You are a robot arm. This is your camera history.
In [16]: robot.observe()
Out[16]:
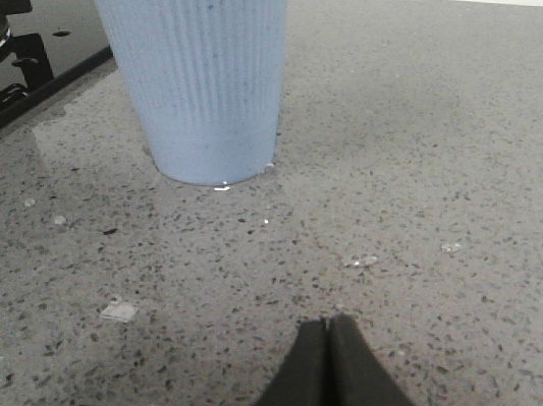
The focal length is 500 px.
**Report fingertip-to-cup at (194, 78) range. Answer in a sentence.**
The fingertips are 0.120 m from the cup at (194, 78).

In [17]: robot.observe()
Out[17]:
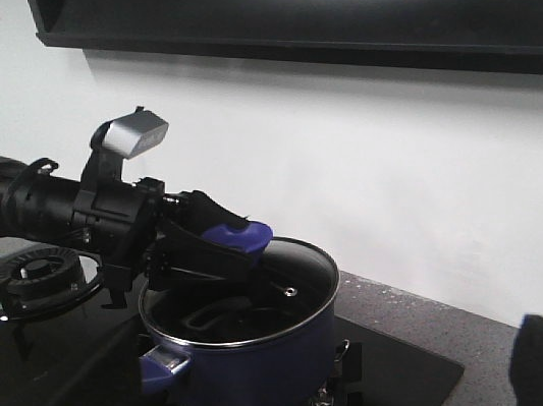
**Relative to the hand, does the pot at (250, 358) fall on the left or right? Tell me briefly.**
Hmm, left.

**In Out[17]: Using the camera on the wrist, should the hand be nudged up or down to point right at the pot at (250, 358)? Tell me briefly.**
Looks like down.

